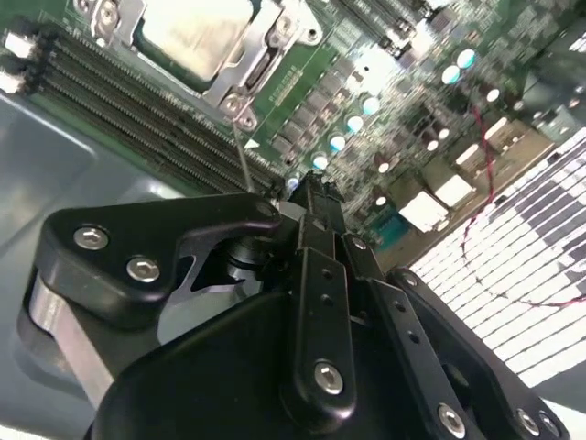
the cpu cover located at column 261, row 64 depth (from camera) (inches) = 7.1
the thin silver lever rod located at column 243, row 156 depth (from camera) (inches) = 8.3
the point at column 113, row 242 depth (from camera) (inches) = 2.8
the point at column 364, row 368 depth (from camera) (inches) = 3.0
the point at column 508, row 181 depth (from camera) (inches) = 7.0
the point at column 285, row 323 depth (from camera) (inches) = 3.1
